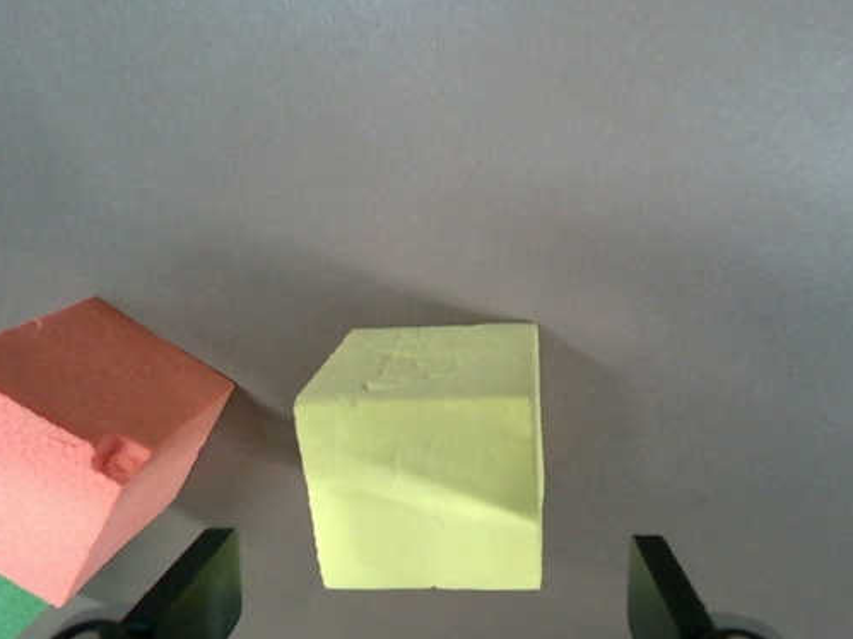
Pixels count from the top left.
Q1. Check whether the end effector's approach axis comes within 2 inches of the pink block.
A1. no

